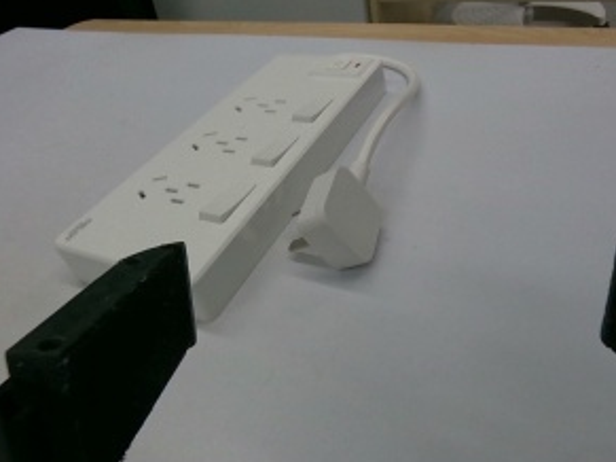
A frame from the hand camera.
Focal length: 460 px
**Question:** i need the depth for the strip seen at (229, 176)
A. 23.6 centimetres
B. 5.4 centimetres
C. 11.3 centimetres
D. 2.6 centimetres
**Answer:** A. 23.6 centimetres

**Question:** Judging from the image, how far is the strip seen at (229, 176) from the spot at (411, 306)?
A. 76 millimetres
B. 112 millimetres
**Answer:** B. 112 millimetres

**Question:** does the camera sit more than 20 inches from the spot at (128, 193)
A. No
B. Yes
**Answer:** A. No

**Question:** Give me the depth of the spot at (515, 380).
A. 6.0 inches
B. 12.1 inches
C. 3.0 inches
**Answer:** A. 6.0 inches

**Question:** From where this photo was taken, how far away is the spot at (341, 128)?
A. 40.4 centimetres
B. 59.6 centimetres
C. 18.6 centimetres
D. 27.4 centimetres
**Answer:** D. 27.4 centimetres

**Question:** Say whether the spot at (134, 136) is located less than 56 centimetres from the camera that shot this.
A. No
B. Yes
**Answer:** B. Yes

